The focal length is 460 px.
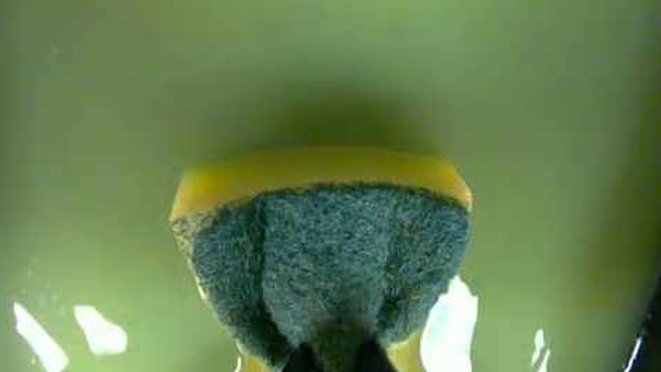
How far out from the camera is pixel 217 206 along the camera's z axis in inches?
3.36

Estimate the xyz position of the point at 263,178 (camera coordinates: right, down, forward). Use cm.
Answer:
(-1.3, -0.1, 9.0)

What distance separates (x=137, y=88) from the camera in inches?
3.73

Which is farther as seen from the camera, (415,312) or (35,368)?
(35,368)

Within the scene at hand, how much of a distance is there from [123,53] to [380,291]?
69 millimetres

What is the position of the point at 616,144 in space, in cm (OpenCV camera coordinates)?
(6.2, -0.9, 9.6)

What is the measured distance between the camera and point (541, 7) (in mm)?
89

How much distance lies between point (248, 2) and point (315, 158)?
33 mm

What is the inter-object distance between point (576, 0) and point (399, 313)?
7.1 centimetres

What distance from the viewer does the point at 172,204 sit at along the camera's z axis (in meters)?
0.101

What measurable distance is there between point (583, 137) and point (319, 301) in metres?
0.066

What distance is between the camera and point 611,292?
105mm

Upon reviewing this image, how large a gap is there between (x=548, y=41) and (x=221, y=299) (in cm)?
8.3

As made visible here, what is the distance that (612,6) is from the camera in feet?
0.291

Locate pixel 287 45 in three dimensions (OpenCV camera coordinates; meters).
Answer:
(-0.008, -0.028, 0.092)

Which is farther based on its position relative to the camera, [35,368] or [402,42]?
[35,368]

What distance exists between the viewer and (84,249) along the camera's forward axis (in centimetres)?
10.5

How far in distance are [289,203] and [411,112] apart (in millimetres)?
33

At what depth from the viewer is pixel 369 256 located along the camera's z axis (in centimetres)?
8.4

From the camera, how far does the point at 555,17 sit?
9.0 cm

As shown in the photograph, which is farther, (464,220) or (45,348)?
(45,348)
